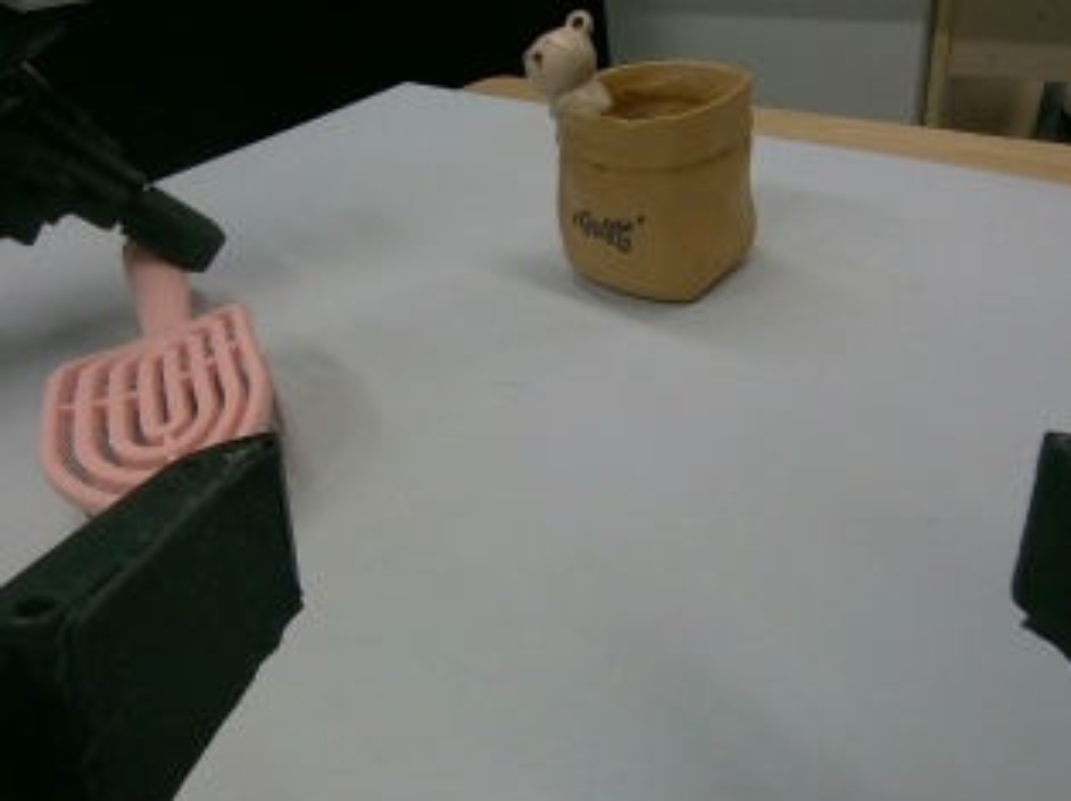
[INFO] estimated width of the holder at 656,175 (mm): 75
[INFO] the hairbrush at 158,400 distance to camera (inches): 10.3
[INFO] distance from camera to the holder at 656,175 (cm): 27.2
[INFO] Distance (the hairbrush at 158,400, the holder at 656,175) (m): 0.196
